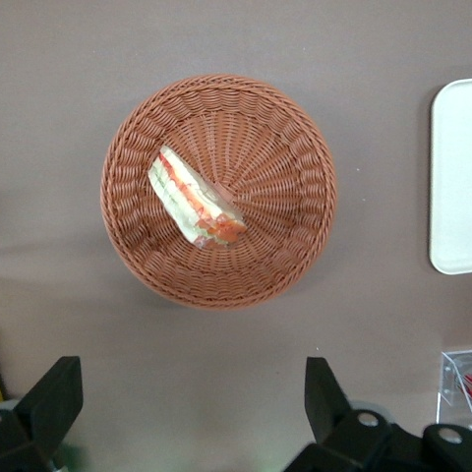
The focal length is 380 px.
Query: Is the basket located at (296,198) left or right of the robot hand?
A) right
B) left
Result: A) right
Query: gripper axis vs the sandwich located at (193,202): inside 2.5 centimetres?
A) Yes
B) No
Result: B) No
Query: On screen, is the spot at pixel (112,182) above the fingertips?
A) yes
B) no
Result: A) yes
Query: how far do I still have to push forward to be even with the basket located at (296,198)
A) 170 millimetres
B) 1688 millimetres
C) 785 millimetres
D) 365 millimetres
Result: D) 365 millimetres
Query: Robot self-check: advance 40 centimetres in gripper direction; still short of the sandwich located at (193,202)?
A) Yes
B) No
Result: B) No
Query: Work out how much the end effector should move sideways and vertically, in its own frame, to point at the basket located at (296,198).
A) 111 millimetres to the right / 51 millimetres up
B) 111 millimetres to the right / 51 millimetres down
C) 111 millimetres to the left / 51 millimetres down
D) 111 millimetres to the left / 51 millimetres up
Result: A) 111 millimetres to the right / 51 millimetres up
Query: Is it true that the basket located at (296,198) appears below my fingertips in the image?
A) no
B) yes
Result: A) no
